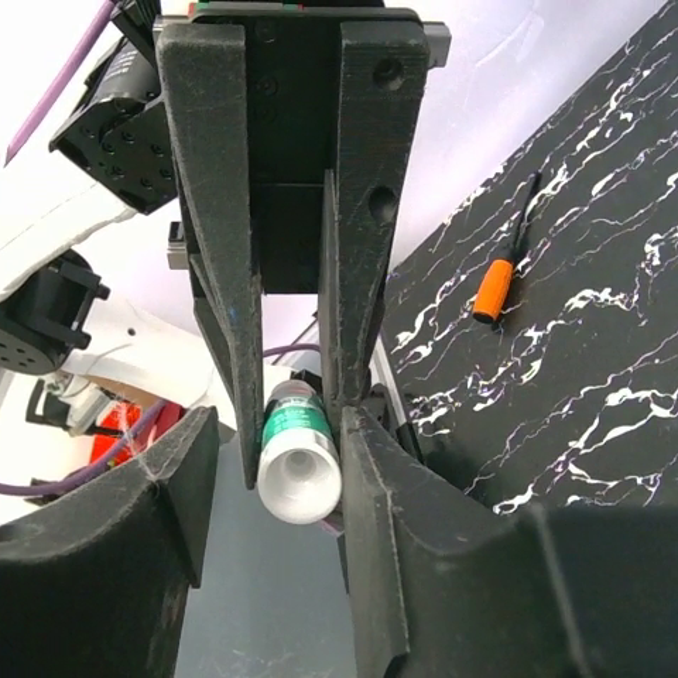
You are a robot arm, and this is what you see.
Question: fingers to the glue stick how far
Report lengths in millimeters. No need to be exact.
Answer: 13 mm

